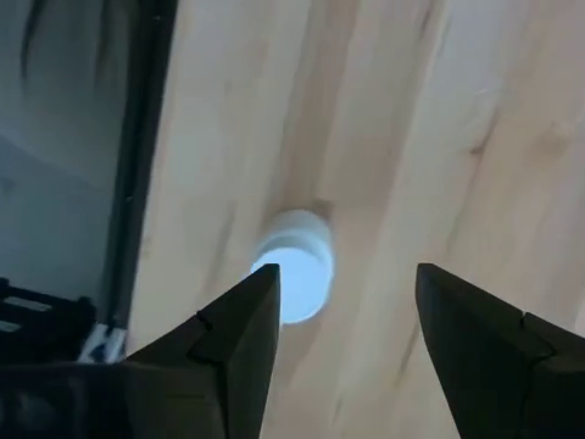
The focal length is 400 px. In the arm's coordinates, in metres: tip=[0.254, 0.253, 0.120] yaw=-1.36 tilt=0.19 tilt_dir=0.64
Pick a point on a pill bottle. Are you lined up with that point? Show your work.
Pill bottle: at (294, 267)
Spot straight below the gripper: (355, 210)
Gap right in the image ~ -0.026 m
Gap up in the image ~ -0.013 m
Image right, in the arm's axes = (cos(yaw), sin(yaw)) = (cos(-1.36), sin(-1.36)) = (0.209, -0.978)
Image up, in the arm's axes = (-sin(yaw), cos(yaw)) = (0.978, 0.209)
Move = gap right * image right + gap up * image up = -0.026 * (0.209, -0.978) + (-0.013) * (0.978, 0.209) = (-0.018, 0.023) m
Goal = tip + move = (0.254, 0.253) + (-0.018, 0.023) = (0.236, 0.276) m
Distance to move = sqrt((-0.018)**2 + 0.023**2) = 0.029 m
Lined up (within 0.02 m)? 0.029 >= 0.02, so no
